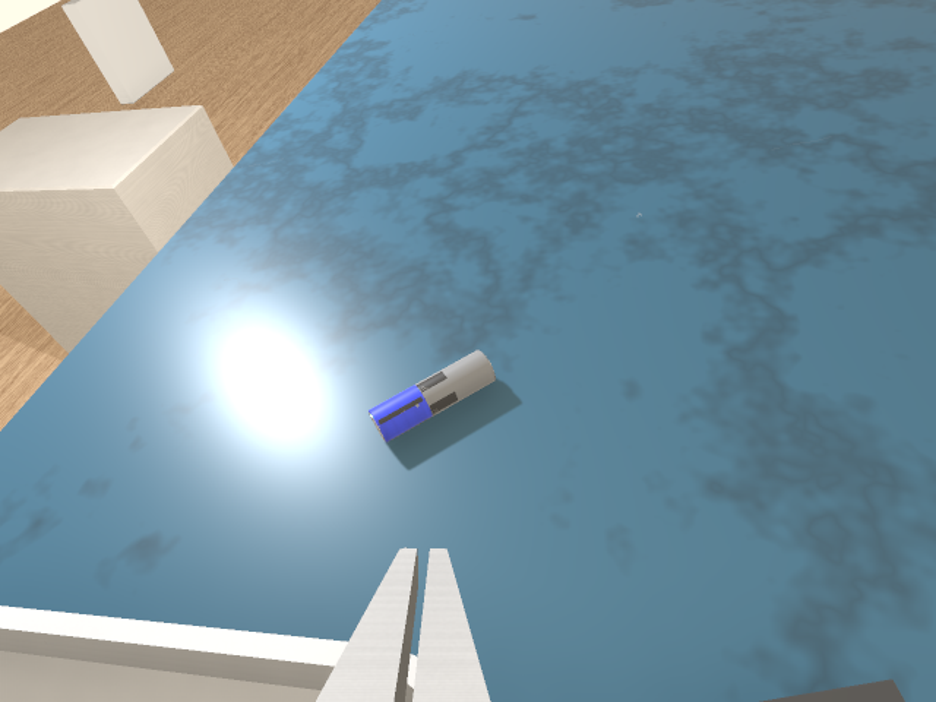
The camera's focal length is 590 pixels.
How far is it, along the gripper's heading, from the fingertips to the spot at <758, 269>? Answer in a sentence. Answer: The fingertips would draw even with the spot at <758, 269> after a forward move of 14.7 cm.
How far is it, along the gripper's heading, from the fingertips to the spot at <777, 56>? Answer in a sentence. Answer: The fingertips would draw even with the spot at <777, 56> after a forward move of 31.8 cm.
How far is it, along the gripper's heading, from the fingertips to the battery at <432, 395>? Answer in a sentence. Answer: The fingertips would draw even with the battery at <432, 395> after a forward move of 9.8 cm.
How far is it, along the gripper's heading, from the fingertips to the spot at <616, 366>? Answer in a sentence. Answer: The fingertips would draw even with the spot at <616, 366> after a forward move of 11.2 cm.
Does aligning the hand with the spot at <616, 366> involve moving right? Write 1 for yes and 0 for no. Answer: 1
For the next grasp on the spot at <777, 56>, shift left or shift right? Answer in a sentence. Answer: To center on the spot at <777, 56>, the arm must translate right.
gripper to the spot at <758, 269>: go left or go right? Answer in a sentence. Answer: Horizontally, the spot at <758, 269> is offset from the gripper to the right.
